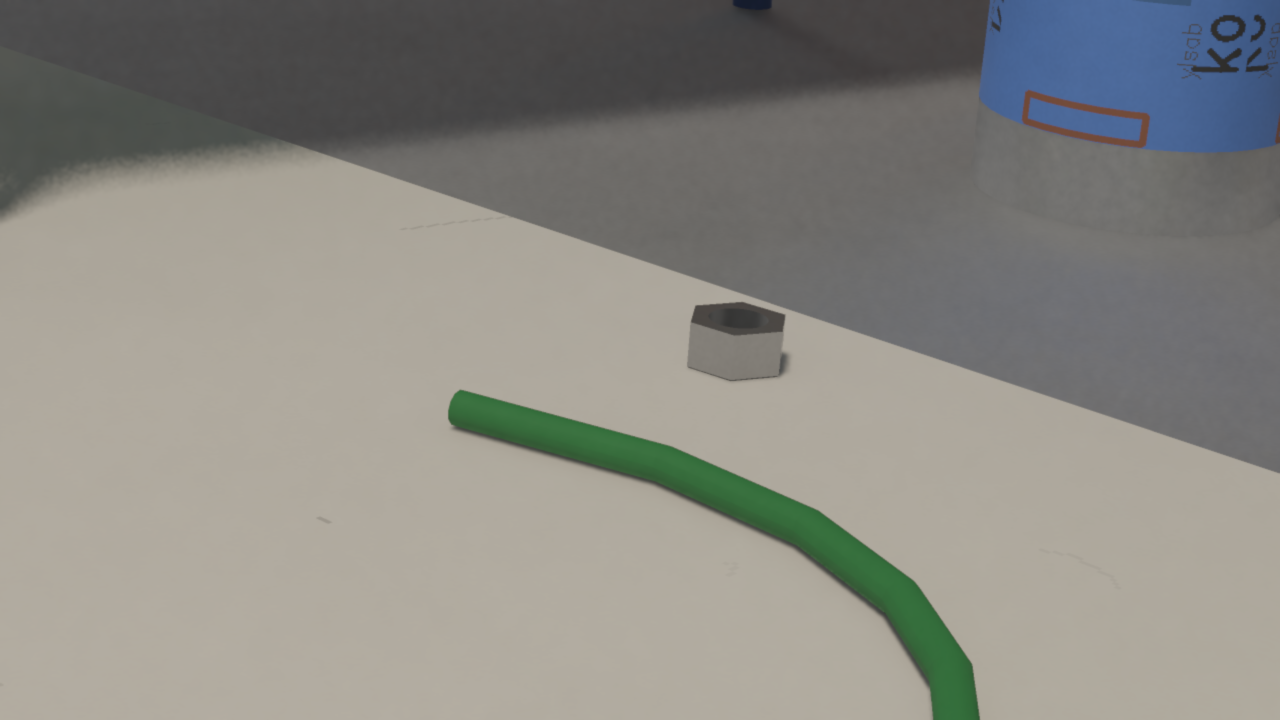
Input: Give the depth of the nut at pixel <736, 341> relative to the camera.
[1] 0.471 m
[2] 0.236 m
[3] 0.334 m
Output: 3
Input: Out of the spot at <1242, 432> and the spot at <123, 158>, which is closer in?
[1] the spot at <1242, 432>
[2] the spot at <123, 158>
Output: 1
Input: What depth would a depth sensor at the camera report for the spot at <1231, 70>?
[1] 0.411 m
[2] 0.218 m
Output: 1
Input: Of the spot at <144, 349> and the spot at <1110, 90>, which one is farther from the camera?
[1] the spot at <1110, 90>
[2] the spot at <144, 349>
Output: 1
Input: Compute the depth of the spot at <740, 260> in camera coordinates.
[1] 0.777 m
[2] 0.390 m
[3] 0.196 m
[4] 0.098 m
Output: 2
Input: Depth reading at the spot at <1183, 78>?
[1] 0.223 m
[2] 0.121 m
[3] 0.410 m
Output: 3
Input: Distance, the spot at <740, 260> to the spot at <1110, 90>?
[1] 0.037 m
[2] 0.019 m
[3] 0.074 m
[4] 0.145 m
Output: 3
